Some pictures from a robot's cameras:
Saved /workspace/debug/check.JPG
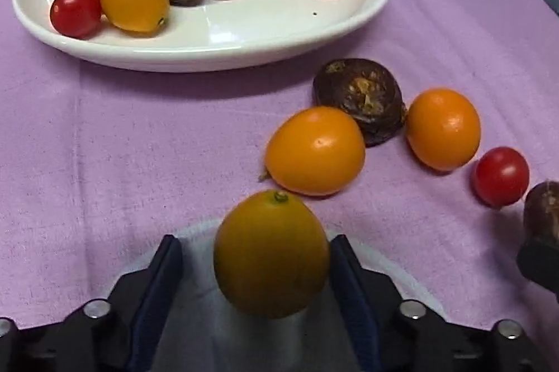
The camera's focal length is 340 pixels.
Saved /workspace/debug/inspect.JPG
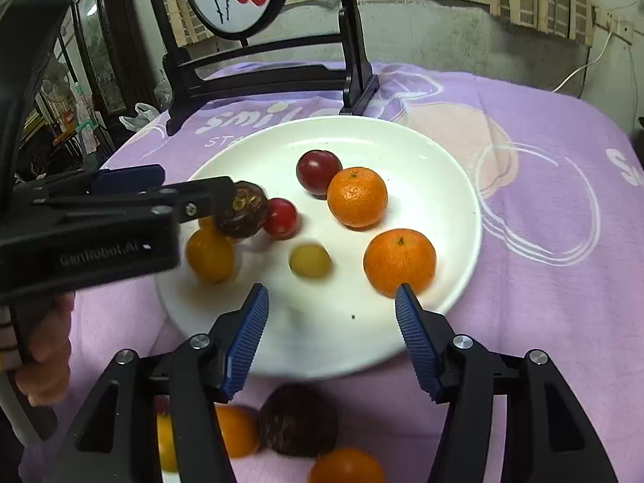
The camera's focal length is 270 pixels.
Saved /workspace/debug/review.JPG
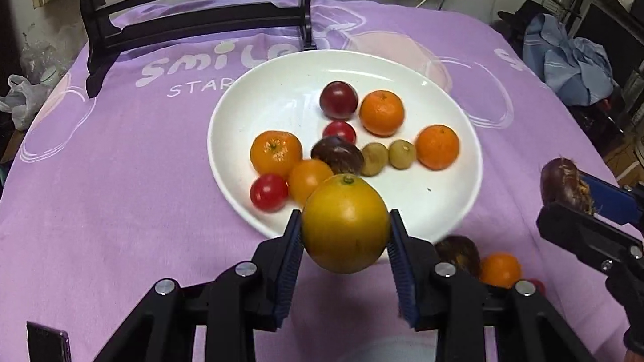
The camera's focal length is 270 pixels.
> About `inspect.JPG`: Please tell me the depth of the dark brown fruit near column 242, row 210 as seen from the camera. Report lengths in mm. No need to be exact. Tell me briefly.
173 mm from the camera.
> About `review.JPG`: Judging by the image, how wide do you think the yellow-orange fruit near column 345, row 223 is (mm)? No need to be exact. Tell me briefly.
About 38 mm, judging by the image.
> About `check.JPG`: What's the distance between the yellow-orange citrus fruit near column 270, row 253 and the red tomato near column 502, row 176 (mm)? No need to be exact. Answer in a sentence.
The distance is about 117 mm.
